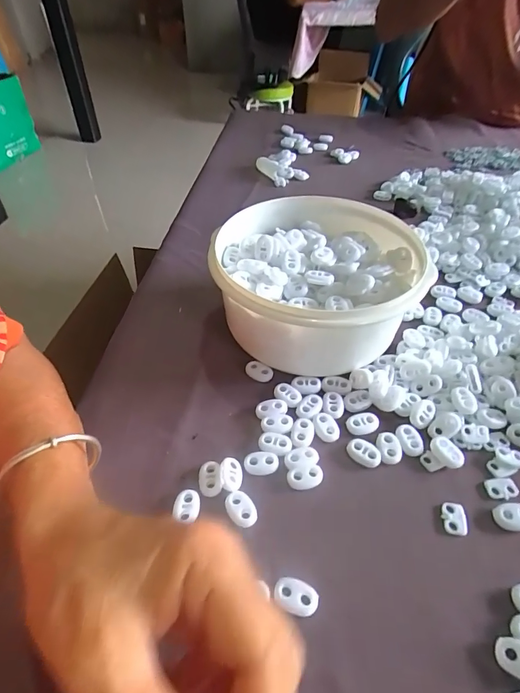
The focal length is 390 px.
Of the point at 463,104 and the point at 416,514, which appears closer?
the point at 416,514

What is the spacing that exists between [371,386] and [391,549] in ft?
0.354

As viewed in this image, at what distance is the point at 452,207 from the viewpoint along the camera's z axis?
48.0 cm

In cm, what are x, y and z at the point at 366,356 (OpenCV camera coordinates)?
(8.0, 0.8, 29.5)

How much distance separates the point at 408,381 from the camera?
29.5cm

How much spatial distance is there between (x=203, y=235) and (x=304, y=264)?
0.583 feet

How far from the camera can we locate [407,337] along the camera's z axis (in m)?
0.324

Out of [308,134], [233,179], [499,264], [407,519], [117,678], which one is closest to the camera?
[117,678]

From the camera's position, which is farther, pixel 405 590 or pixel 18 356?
pixel 18 356

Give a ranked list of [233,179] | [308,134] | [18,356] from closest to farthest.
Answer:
[18,356], [233,179], [308,134]

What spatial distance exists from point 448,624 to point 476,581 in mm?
28

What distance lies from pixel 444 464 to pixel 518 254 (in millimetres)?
259

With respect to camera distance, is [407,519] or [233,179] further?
[233,179]

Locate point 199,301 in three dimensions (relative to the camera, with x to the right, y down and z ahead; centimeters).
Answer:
(-5.8, -4.3, 37.0)

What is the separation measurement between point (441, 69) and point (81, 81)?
1.837 m

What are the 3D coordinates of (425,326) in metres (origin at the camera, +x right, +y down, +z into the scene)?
(0.143, -0.017, 0.340)

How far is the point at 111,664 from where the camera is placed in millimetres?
115

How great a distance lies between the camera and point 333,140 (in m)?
0.640

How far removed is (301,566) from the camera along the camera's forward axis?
0.693ft

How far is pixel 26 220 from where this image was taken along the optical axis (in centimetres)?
188.4

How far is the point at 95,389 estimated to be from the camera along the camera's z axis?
295 mm

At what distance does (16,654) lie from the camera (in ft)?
0.595

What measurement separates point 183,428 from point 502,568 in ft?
0.681
